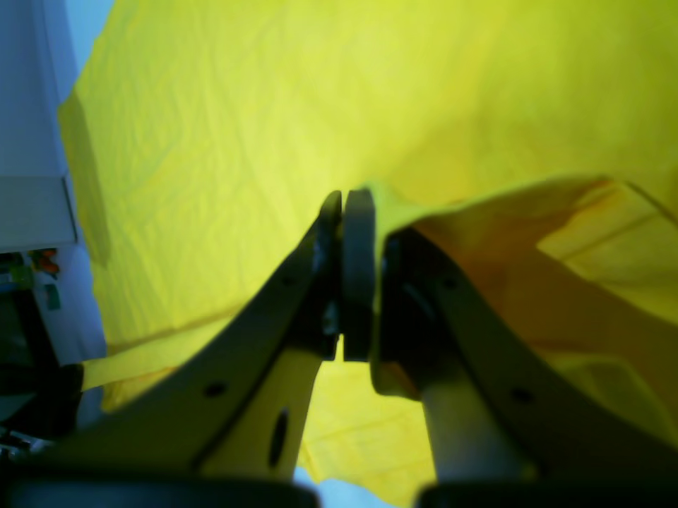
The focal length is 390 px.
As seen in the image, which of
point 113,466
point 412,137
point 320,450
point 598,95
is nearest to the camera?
point 113,466

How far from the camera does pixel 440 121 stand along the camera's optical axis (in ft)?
0.510

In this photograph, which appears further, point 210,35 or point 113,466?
point 210,35

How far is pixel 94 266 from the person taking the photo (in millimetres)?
554

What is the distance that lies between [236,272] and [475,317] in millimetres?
236

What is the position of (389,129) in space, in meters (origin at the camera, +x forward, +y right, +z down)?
(0.173, 0.023, -0.056)

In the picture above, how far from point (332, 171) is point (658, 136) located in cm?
13.6

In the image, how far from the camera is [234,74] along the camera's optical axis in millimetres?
254

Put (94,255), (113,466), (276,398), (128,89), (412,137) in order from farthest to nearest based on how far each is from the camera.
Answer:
(94,255), (128,89), (412,137), (276,398), (113,466)

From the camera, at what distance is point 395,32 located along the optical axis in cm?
16.4

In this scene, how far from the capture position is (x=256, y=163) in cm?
24.9

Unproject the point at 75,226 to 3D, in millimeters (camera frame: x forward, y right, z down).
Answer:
(613, -397, -41)

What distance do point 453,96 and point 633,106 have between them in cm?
6.1

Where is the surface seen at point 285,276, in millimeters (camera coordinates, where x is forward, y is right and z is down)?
(86, -11, 5)

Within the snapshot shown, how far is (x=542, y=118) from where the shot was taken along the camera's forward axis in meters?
0.128

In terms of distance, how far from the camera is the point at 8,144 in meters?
0.561

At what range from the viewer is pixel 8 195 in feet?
1.844

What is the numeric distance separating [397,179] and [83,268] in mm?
599

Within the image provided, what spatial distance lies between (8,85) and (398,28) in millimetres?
637

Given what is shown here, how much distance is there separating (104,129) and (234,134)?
0.272m

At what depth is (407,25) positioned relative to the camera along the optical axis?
15.9 centimetres

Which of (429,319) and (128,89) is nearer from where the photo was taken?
(429,319)

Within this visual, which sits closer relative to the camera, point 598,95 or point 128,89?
point 598,95
